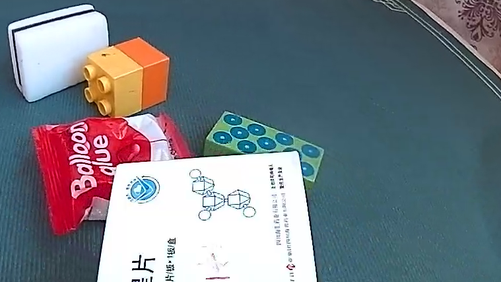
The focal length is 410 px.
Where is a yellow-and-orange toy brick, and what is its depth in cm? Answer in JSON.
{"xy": [127, 77], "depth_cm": 21.5}
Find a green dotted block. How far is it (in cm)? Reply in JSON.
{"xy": [263, 140], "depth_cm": 21.4}
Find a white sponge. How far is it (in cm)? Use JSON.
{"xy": [54, 49], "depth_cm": 22.0}
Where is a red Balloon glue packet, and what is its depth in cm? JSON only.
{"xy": [88, 167], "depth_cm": 17.0}
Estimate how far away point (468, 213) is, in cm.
22.0
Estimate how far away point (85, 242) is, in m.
0.175
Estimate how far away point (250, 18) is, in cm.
35.4
